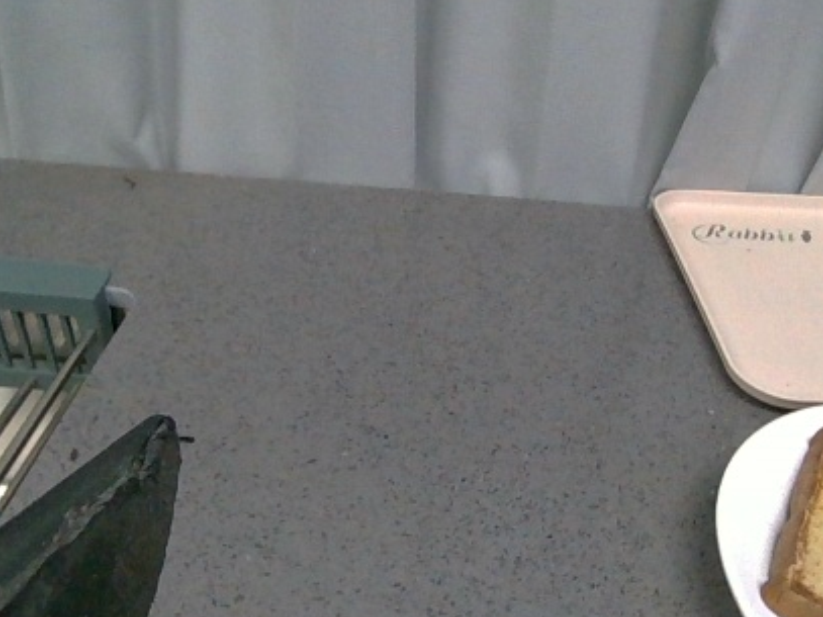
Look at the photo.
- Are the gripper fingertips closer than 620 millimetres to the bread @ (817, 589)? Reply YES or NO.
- YES.
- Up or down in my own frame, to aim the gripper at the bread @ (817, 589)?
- Down.
